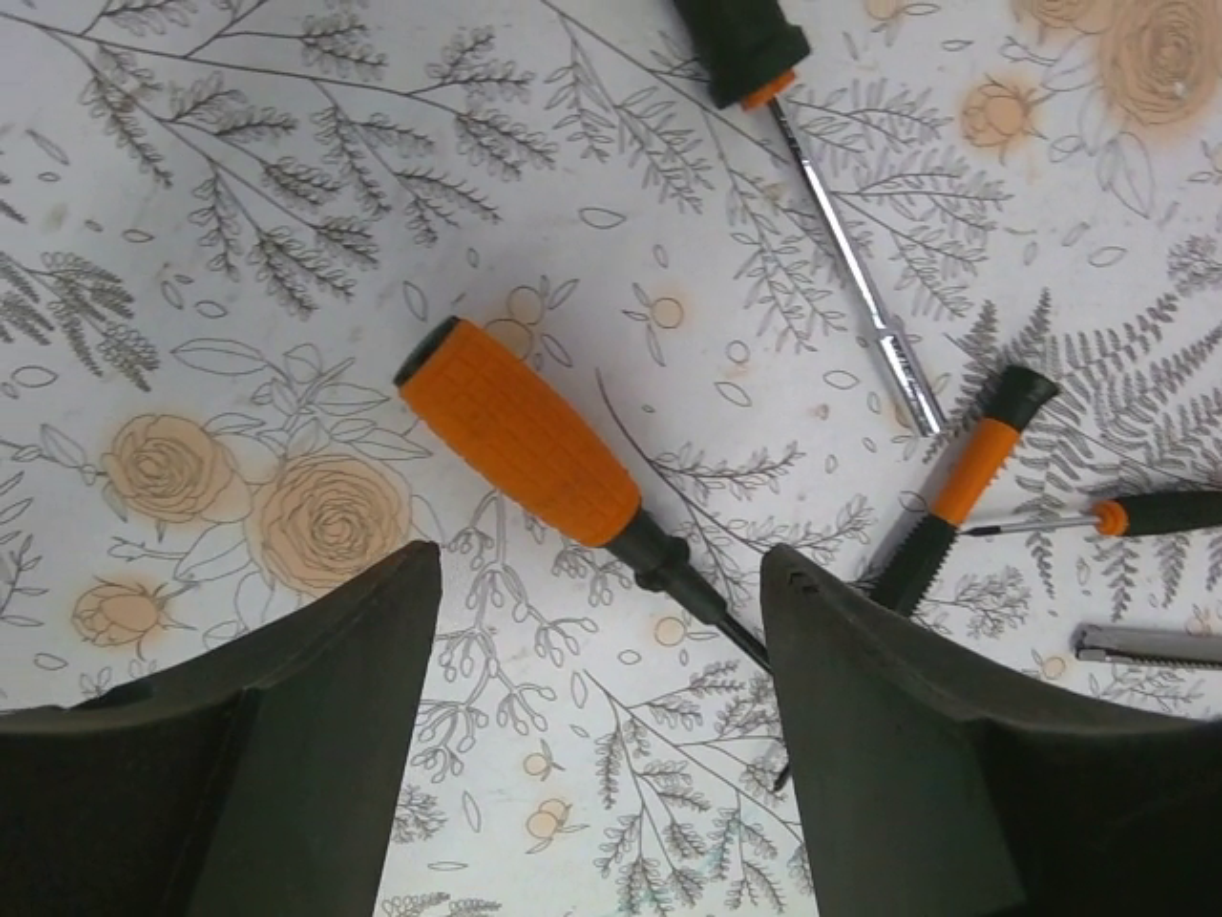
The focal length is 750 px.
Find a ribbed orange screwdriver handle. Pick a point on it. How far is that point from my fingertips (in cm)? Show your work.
Where the fingertips would meet: pixel (597, 561), depth ≈ 14.9 cm
Ribbed orange screwdriver handle: pixel (493, 411), depth ≈ 16.6 cm
Forward = object depth - fingertip depth = 16.6 - 14.9 = 1.7 cm
Right of the fingertips ≈ -2.3 cm
Down from the fingertips ≈ -3.1 cm
Total distance = sqrt(forward^2 + right^2 + down^2) = sqrt(1.7^2 + (-2.3)^2 + (-3.1)^2) = 4.2 cm
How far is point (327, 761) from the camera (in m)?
0.092
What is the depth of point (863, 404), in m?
0.210
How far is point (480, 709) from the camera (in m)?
0.206
